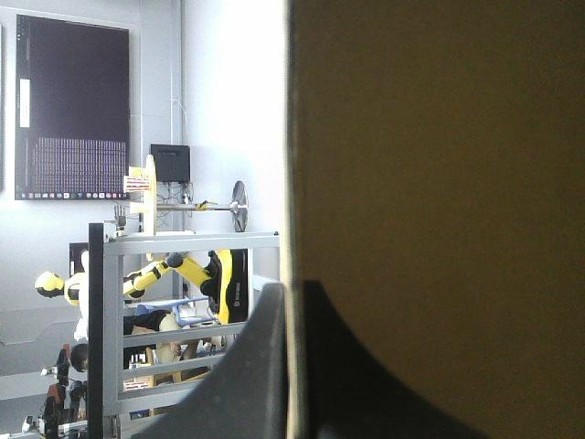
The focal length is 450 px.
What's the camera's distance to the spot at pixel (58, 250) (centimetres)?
Roughly 465.6 cm
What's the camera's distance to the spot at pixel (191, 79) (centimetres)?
Roughly 505.0 cm
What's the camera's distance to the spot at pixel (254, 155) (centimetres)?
Roughly 323.5 cm
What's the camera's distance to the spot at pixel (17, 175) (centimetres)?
Roughly 459.0 cm
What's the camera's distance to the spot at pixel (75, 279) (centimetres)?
Roughly 305.2 cm
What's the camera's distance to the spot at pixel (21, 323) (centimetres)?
Roughly 447.4 cm
